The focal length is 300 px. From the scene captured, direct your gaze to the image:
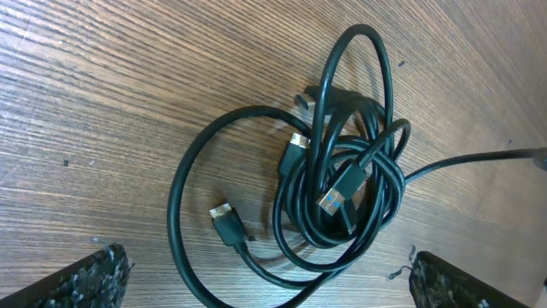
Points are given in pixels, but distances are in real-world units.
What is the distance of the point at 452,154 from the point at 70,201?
0.324 metres

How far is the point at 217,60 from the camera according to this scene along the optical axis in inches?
6.17

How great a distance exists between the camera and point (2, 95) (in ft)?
0.381

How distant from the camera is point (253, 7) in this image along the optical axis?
0.524ft

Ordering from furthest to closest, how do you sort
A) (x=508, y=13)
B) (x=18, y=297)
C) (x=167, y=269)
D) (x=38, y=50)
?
(x=508, y=13) > (x=167, y=269) > (x=38, y=50) > (x=18, y=297)

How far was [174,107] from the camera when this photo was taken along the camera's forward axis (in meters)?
0.151

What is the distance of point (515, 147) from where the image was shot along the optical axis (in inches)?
14.94

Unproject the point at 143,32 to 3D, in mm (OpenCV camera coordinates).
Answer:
(-60, -56, 136)

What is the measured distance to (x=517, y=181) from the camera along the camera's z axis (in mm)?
411

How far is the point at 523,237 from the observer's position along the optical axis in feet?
1.584

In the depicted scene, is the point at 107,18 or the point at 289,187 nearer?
the point at 107,18

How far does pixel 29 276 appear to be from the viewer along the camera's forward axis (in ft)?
0.442

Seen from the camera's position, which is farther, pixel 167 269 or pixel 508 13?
pixel 508 13

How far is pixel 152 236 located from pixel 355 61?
17.0cm

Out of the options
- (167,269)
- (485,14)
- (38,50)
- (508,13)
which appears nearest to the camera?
(38,50)

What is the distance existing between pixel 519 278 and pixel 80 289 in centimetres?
69.6

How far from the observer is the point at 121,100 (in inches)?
5.42

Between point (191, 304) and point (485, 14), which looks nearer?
point (191, 304)

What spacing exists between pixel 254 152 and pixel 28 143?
0.108 m

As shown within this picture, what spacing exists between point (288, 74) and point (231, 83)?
0.123 ft

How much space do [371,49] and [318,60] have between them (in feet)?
0.158

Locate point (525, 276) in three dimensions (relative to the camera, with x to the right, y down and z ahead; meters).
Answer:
(0.468, 0.227, 0.543)

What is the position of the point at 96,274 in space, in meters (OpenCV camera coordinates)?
(-0.047, 0.032, 0.078)
